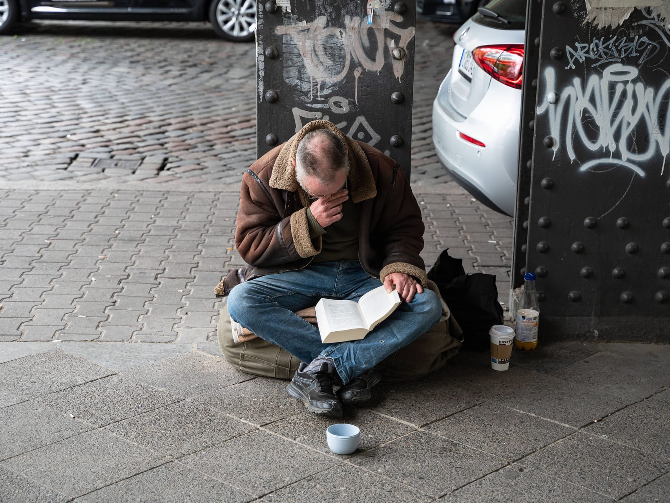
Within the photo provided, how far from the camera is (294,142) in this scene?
6.90 m

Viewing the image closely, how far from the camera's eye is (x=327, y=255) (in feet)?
24.0

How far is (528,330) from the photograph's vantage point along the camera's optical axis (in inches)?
300

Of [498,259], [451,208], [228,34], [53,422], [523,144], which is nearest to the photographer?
[53,422]

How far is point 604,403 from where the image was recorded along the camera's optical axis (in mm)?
6722

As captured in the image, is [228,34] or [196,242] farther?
[228,34]

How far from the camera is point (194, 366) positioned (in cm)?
737

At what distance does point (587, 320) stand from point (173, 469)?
9.56ft

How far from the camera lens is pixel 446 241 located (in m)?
10.8

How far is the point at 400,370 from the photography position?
7054 millimetres

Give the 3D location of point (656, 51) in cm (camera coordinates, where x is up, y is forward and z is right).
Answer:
(90, 717, 146)

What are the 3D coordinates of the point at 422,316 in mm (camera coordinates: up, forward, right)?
(-280, 6792, 374)

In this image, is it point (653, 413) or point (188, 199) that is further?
point (188, 199)

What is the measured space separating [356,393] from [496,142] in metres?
2.52

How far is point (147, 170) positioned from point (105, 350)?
636 centimetres

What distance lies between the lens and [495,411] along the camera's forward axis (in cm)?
660

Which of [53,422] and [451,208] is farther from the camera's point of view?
[451,208]

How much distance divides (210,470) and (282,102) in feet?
7.82

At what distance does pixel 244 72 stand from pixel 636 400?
1534cm

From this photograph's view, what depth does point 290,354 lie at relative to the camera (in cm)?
707

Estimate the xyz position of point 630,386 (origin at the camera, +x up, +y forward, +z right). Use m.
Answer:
(-0.60, 7.03, 1.31)

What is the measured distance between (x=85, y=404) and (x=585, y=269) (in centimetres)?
260

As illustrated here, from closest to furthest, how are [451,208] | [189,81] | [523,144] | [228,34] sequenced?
1. [523,144]
2. [451,208]
3. [189,81]
4. [228,34]
